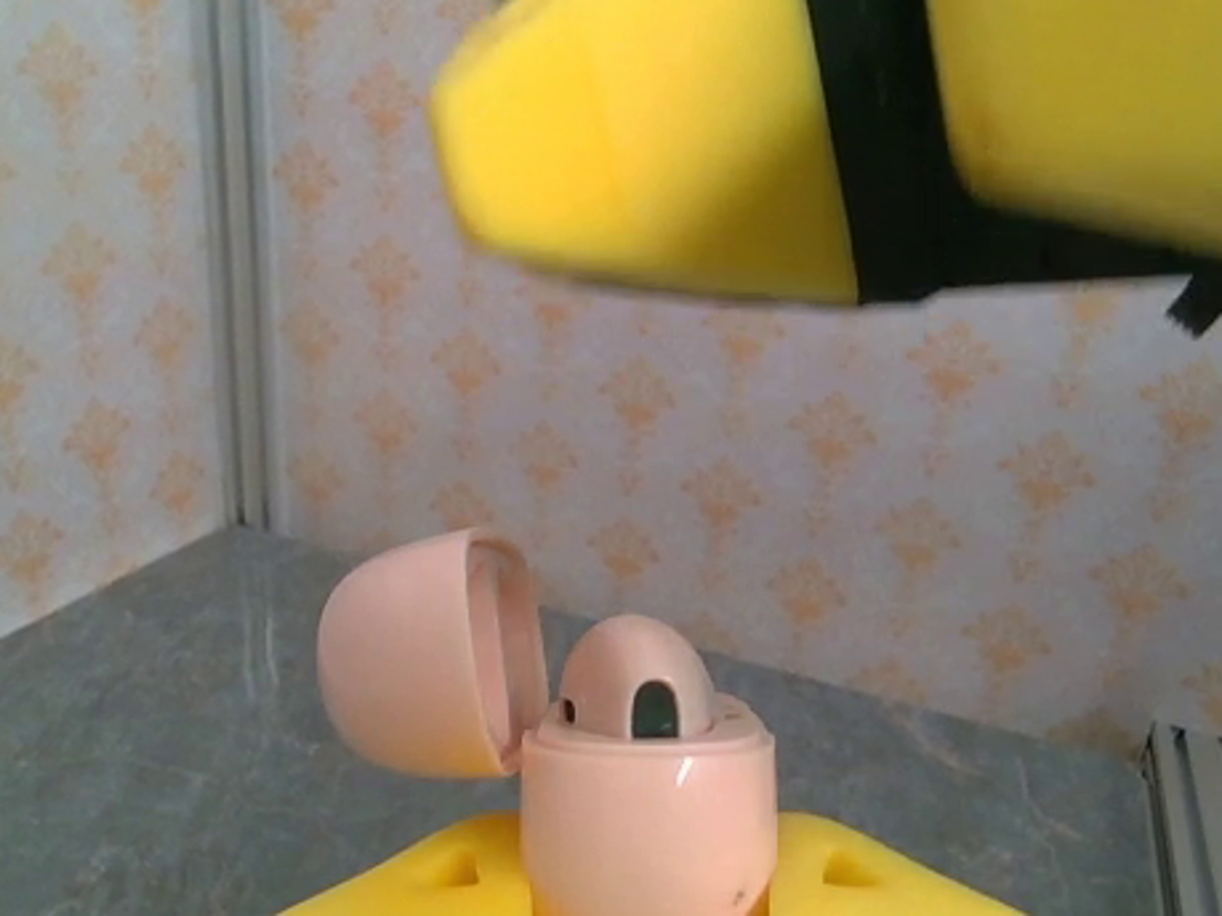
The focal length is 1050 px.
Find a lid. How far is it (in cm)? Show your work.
Pixel: (432, 677)
Edge pixels: (432, 539), (432, 776)
Apparent span = 776 - 539 = 237 px
Actual span ≈ 1.9 cm
Distance from the camera = focal length · actual span / apparent span = 1050 · 1.9 / 237 = 8.4 cm
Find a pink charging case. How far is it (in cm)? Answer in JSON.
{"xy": [645, 768], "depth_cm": 7.3}
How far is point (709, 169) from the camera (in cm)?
11.8
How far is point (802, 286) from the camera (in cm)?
13.0
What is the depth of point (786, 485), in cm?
74.0
